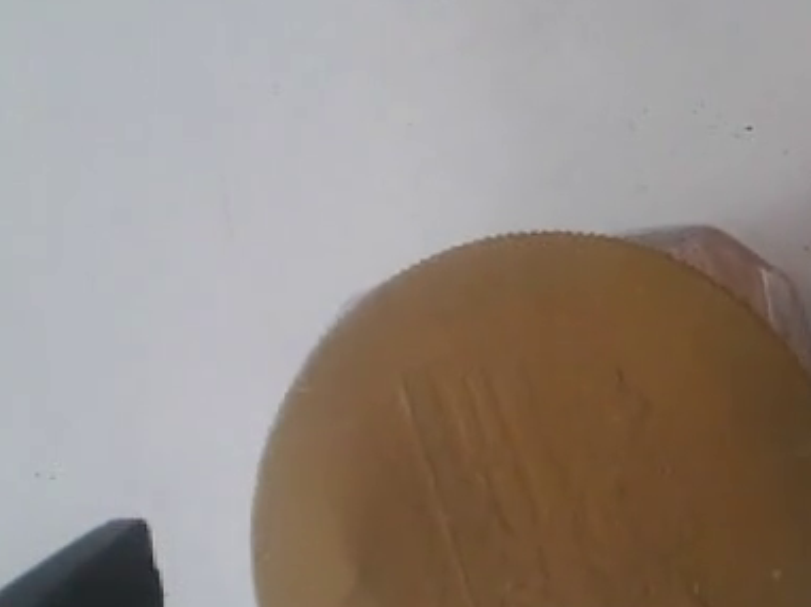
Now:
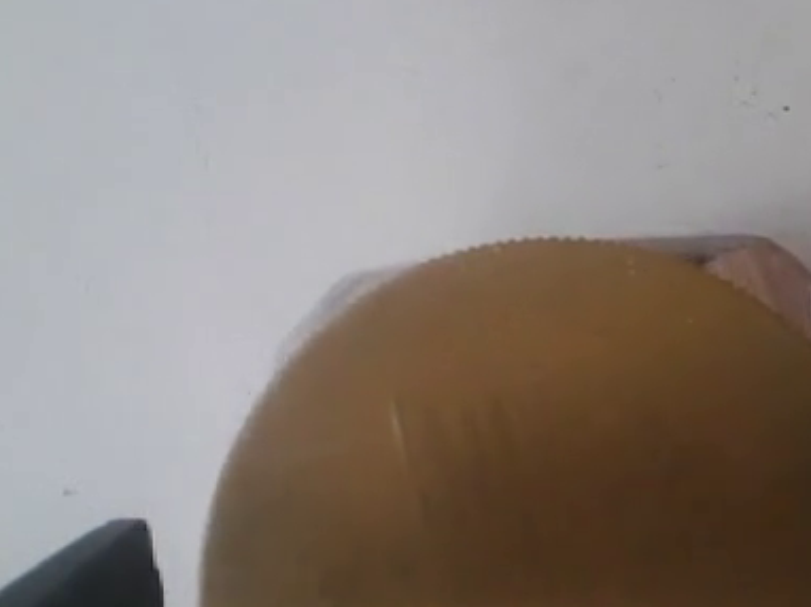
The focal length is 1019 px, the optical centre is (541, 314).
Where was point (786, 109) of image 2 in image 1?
[750, 129]
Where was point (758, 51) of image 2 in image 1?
[720, 79]
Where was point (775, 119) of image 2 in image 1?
[741, 139]
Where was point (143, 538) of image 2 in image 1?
on the gripper
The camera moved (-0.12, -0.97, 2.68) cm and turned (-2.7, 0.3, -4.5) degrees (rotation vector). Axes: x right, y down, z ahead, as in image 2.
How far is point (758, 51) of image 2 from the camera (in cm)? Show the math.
Same point in image 1: (720, 79)
Lens distortion: small
Without the rotation = (720, 79) rotated by (2.7, -0.3, 4.5) degrees = (737, 43)
Disparity in x = 737 - 758 = -21 px
Pixels from centre = 737 - 541 = 196 px
Depth = (focal length * move right - pixels from centre * move ahead) / disparity = (1019 * (-0.12) - 196 * 2.68) / (-21) = (-122.28 - 525.28) / (-21) = -647.56 / (-21) = 30.8 cm
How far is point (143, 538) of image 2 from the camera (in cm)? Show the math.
Same point in image 1: it moves with the camera, so can't triangulate
Estimated depth ~ 11.7 cm
